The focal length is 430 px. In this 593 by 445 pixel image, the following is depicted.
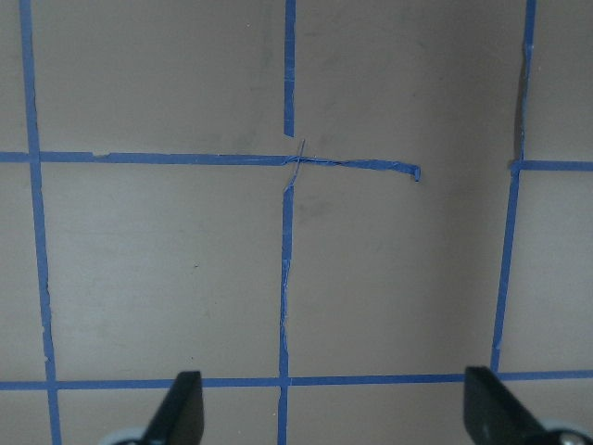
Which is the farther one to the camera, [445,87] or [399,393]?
[399,393]

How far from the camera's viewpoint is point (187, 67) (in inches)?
16.01

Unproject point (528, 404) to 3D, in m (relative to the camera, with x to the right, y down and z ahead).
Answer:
(0.270, 0.211, 0.500)

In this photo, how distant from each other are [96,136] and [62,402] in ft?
0.935

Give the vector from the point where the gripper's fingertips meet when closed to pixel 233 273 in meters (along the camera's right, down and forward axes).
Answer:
(-0.079, -0.006, 0.286)

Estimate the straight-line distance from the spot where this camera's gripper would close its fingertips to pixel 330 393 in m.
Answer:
0.345

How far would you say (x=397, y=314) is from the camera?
468 mm

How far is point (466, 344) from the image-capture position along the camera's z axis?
480 millimetres

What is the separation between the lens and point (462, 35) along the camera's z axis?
0.419 m

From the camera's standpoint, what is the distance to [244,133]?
0.422m

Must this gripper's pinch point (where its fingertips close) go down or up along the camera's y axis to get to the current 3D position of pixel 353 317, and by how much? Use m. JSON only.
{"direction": "down", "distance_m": 0.043}

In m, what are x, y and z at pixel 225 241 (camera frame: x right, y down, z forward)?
(-0.074, 0.018, 0.440)

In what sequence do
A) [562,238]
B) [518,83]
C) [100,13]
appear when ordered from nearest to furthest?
[100,13]
[518,83]
[562,238]

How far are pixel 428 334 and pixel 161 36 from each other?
408 mm

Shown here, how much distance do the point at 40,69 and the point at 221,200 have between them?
206mm

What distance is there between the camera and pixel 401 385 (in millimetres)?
484

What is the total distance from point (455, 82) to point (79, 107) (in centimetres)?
36.5

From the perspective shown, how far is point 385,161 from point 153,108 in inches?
9.20

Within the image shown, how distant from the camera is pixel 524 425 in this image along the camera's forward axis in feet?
0.361

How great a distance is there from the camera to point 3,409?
45.5 centimetres

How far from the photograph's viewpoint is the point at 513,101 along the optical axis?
435mm

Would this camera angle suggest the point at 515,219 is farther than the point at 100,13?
Yes

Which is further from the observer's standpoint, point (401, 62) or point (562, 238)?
point (562, 238)

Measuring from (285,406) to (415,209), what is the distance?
258 millimetres

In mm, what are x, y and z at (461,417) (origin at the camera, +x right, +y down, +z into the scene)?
(190, 224, 497)

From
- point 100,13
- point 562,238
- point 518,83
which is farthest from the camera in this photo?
point 562,238

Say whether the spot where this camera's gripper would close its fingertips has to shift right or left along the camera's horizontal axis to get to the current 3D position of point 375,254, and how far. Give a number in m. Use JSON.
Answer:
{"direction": "right", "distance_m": 0.070}
